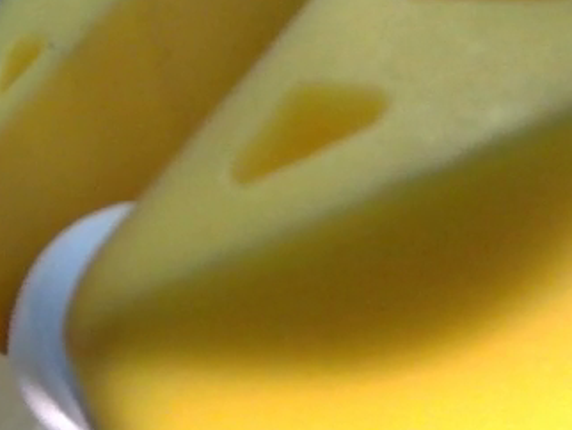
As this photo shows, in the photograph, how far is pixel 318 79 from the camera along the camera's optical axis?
1.28 inches

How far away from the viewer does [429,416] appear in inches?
1.20

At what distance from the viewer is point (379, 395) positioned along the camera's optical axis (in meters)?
0.030

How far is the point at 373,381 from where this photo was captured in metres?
0.030

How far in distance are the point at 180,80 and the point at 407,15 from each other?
23 mm

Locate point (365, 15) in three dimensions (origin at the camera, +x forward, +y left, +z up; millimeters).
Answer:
(34, -4, 10)

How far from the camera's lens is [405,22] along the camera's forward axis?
0.107 feet

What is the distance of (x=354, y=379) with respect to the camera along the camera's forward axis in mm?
30

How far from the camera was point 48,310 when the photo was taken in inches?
1.69

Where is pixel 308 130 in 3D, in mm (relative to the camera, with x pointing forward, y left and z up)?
(33, -1, 4)

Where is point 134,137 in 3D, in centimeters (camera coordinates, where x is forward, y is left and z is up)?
(5.0, 1.1, 0.6)

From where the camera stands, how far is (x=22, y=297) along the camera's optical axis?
0.045 meters

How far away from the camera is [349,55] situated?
0.033 metres
